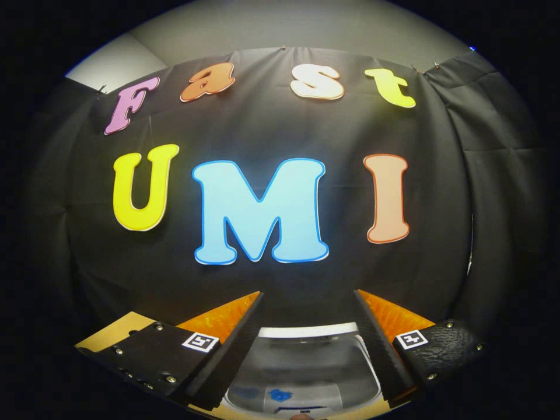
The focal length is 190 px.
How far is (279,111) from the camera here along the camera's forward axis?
18.71 inches

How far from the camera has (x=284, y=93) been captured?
0.479 m

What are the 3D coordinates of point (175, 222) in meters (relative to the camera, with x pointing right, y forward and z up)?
(-0.296, 0.461, -0.037)

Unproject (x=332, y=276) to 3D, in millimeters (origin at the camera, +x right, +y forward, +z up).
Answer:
(137, 456, -203)

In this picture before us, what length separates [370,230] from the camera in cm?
46.1

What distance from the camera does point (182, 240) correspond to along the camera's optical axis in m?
0.460

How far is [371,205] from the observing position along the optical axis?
0.463 meters

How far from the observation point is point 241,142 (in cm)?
47.2

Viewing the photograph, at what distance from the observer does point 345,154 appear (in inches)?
18.38

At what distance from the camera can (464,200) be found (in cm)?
42.6

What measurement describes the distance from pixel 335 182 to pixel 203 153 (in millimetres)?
376

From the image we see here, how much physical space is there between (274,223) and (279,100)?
1.363 ft

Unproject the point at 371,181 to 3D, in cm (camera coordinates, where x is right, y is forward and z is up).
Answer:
(25.0, 46.5, 9.2)

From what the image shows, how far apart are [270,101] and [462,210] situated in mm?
788

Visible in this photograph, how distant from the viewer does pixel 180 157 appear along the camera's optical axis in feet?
1.544

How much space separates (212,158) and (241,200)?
16.0 cm

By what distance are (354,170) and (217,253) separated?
441mm

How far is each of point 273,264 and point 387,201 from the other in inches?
14.59
